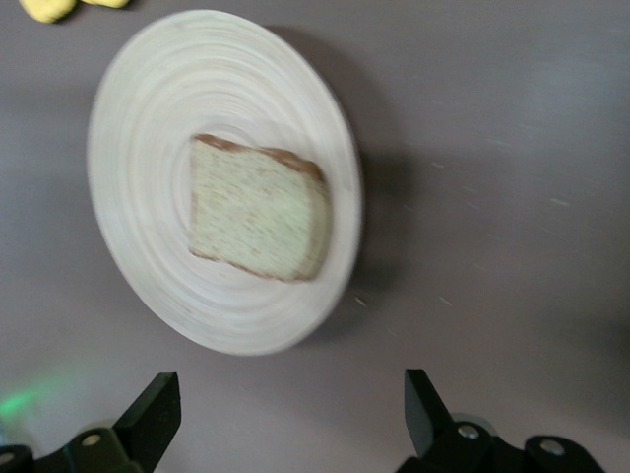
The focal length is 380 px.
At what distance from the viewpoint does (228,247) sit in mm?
365

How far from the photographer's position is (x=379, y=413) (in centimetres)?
36.3

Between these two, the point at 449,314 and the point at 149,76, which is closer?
the point at 449,314

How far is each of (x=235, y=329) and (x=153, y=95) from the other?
0.242m

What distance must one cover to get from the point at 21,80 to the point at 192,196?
32.5 cm

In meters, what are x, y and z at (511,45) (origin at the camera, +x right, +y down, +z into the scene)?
(0.129, -0.127, 0.250)

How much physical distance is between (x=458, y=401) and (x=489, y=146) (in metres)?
0.212

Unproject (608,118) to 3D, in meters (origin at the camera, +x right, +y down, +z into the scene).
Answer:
(0.183, -0.075, 0.237)

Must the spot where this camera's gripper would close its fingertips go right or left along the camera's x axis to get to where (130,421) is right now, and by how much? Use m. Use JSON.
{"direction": "left", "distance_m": 0.046}

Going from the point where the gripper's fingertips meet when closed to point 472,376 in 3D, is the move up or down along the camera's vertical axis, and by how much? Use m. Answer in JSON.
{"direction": "down", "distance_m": 0.055}

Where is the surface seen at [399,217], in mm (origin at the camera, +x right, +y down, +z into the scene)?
(67, -17, 311)

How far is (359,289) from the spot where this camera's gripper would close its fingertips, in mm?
186

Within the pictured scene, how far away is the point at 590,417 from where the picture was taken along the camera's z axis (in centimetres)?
28.2

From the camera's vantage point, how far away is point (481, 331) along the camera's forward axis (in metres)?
0.302

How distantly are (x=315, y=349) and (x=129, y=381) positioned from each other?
1.042 feet

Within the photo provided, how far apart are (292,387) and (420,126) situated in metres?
0.290

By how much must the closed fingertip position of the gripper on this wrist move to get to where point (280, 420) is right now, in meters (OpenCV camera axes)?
(-0.031, 0.144, 0.260)

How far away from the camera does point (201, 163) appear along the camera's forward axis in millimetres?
358

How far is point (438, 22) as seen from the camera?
0.872 feet

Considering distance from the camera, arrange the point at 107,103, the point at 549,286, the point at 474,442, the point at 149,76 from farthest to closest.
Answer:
1. the point at 107,103
2. the point at 149,76
3. the point at 549,286
4. the point at 474,442

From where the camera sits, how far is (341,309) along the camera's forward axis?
0.357 meters

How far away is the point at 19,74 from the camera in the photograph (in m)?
0.484

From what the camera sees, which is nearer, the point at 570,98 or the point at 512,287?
the point at 570,98

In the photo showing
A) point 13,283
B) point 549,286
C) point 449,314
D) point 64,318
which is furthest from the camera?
point 13,283

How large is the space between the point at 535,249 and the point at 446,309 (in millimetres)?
82

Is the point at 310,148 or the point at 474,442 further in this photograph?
the point at 310,148

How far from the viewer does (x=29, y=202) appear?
541 millimetres
